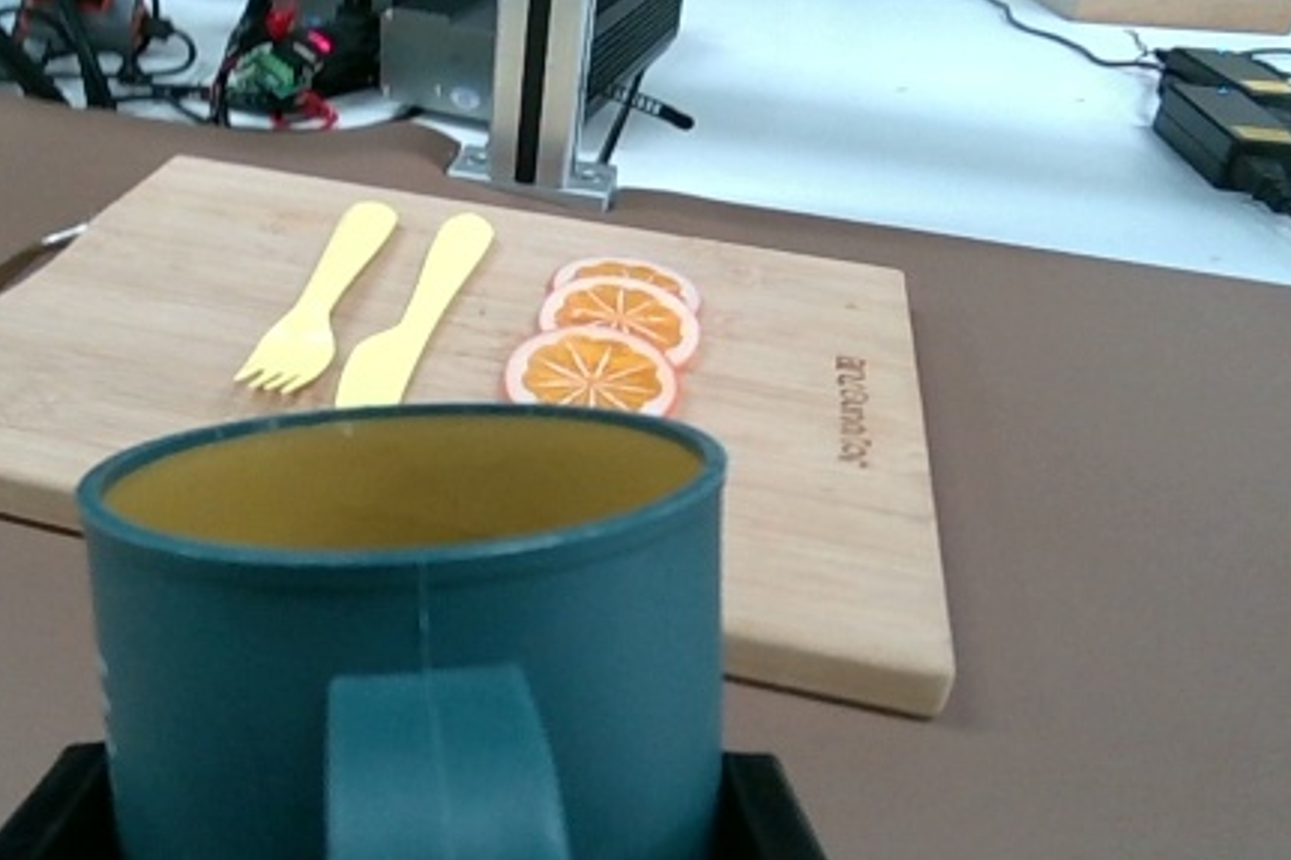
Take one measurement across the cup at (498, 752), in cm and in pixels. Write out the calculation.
True size ≈ 6.8 cm
Opposite edges: (109, 752), (720, 752)
Size in the image = 720 - 109 = 611 px
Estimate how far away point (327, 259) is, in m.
0.441
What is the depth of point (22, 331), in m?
0.396
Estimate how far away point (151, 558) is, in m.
0.113
